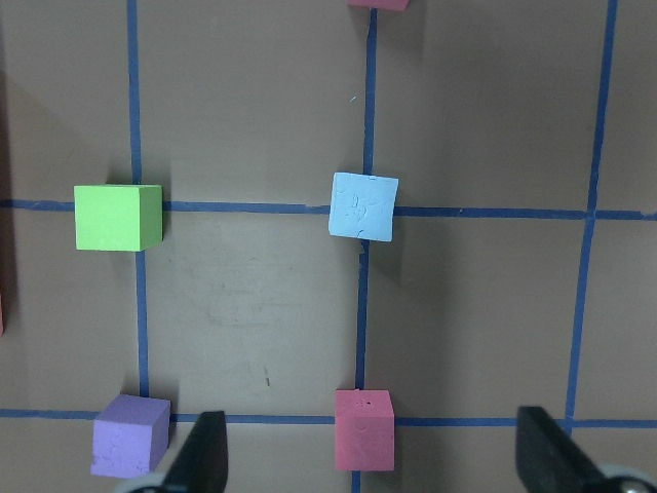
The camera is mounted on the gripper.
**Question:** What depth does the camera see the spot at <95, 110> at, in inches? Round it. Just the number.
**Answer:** 19

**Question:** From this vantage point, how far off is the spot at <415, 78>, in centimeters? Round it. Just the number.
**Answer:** 48

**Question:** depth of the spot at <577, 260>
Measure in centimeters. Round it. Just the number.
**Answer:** 52

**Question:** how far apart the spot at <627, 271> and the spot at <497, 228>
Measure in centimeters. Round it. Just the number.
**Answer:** 16

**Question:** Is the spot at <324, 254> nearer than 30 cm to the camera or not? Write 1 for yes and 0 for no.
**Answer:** 0

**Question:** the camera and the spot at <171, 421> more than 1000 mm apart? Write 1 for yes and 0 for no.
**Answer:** 0

